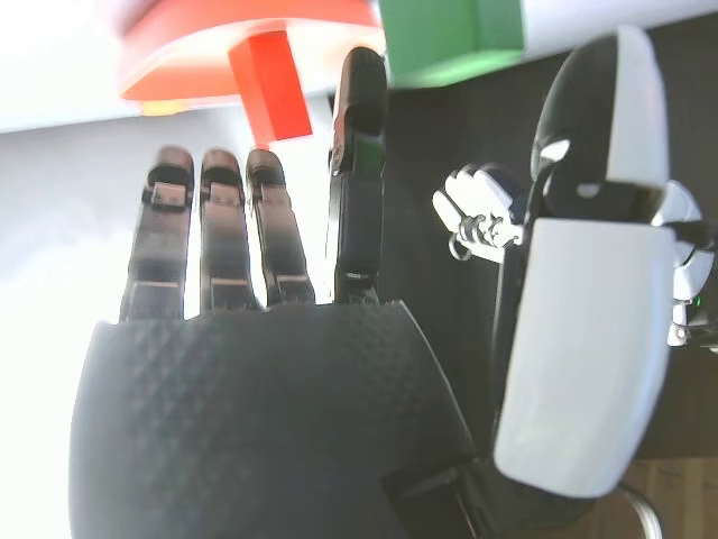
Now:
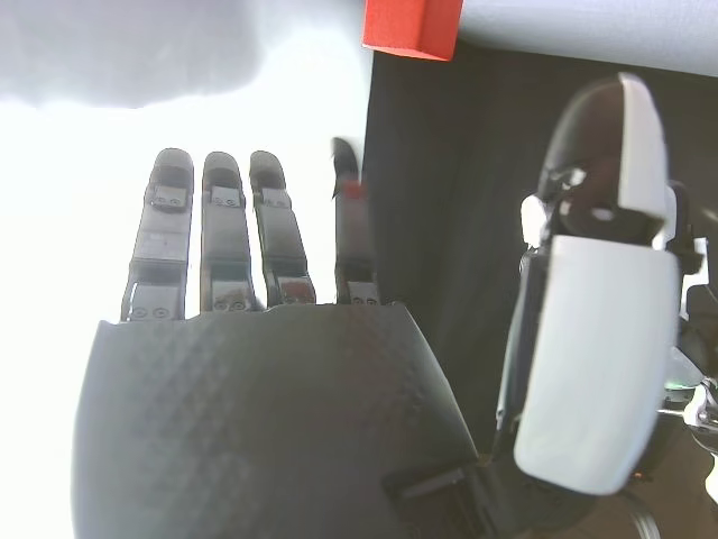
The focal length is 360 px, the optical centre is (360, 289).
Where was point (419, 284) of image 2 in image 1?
[457, 307]
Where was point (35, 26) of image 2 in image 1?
[95, 198]
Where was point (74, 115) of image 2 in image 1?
[129, 246]
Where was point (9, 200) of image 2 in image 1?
[99, 313]
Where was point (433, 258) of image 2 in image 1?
[462, 279]
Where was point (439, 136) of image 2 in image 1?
[427, 172]
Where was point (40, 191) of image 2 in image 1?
[117, 302]
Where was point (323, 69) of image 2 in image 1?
[301, 157]
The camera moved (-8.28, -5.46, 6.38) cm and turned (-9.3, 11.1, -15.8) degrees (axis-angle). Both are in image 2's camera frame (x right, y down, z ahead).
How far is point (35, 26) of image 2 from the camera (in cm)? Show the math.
In image 1: (95, 198)
Lens distortion: too large to triangulate
Depth ~ 24.7 cm
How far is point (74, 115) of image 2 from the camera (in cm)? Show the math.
In image 1: (129, 246)
Lens distortion: too large to triangulate
Depth ~ 28.6 cm
